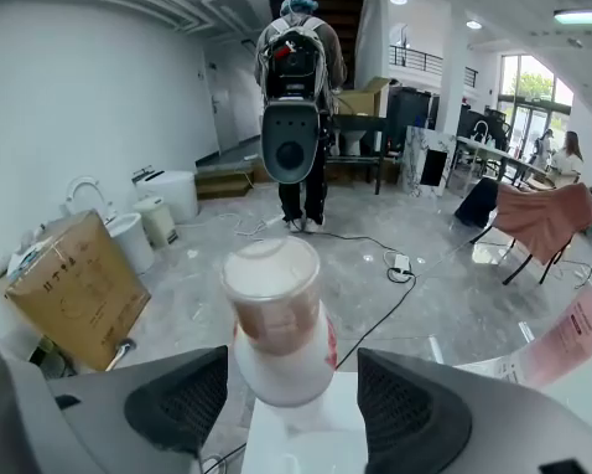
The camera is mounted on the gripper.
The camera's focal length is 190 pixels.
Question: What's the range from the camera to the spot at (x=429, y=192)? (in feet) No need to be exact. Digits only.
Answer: 7

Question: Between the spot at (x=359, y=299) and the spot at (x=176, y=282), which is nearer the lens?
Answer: spot at (x=359, y=299)

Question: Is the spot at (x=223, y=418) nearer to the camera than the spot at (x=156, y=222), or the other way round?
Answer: spot at (x=223, y=418)

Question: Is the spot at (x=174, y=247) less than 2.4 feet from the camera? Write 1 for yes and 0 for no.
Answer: 0

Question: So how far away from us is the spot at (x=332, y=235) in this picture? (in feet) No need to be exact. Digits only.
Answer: 5

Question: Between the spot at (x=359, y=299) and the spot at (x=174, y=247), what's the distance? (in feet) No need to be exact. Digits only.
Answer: 5

